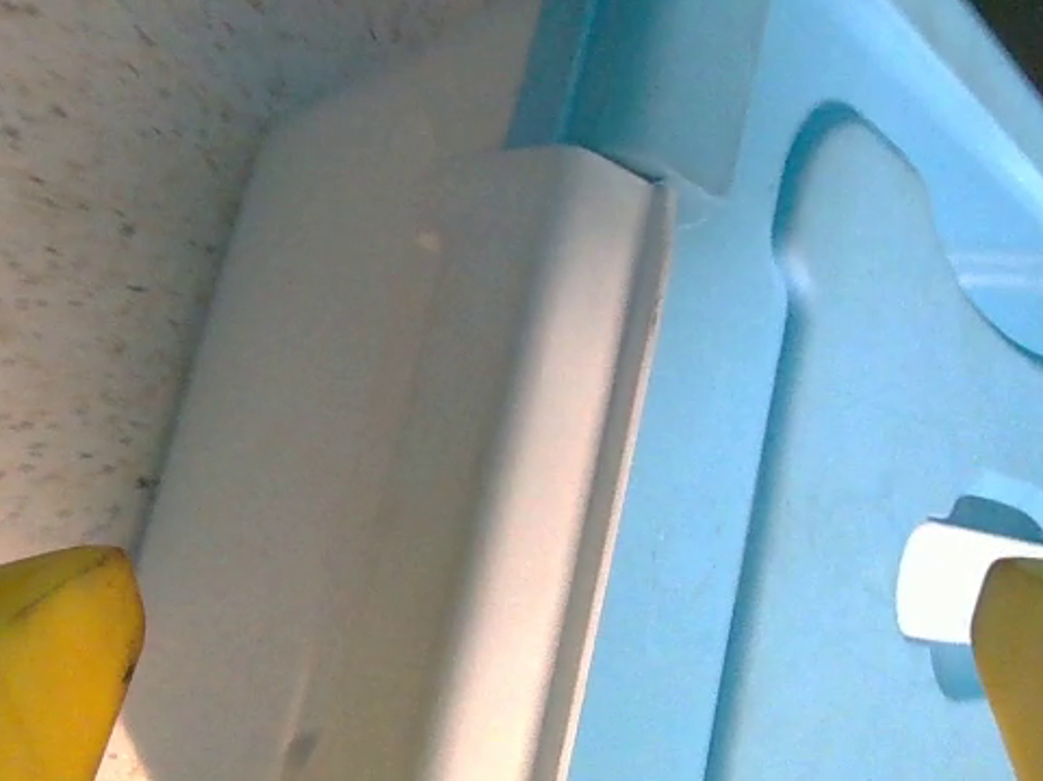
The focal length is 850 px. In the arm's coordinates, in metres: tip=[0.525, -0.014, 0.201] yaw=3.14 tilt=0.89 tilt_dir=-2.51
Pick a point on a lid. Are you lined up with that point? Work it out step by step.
Lid: at (920, 333)
Where the gripper would land if lowered vertically: (507, 582)
Offset right in the picture ≈ 0.106 m
Offset up in the picture ≈ 0.026 m
Picture right, in the arm's axes = (cos(yaw), sin(yaw)) = (cos(3.14), sin(3.14)) = (-1.000, 0.002)
Picture up, in the arm's axes = (-sin(yaw), cos(yaw)) = (-0.002, -1.000)
Move = offset right · picture right + offset up · picture up = 0.106 · (-1.000, 0.002) + 0.026 · (-0.002, -1.000) = (-0.106, -0.026) m
Goal = tip + move = (0.525, -0.014) + (-0.106, -0.026) = (0.419, -0.040) m
Distance to move = √((-0.106)² + (-0.026)²) = 0.109 m
Lined up (within 0.02 m)? 0.109 ≥ 0.02, so no
